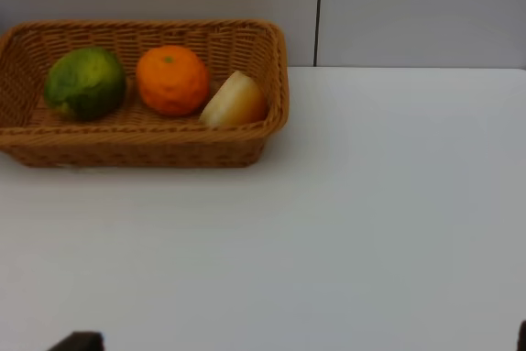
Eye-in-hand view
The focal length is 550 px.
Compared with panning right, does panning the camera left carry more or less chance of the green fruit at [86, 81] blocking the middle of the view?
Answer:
More
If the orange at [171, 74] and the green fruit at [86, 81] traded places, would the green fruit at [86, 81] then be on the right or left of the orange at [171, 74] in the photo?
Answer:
Right
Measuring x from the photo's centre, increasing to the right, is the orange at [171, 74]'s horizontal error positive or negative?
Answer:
Negative
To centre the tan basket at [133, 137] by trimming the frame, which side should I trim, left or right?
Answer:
Right
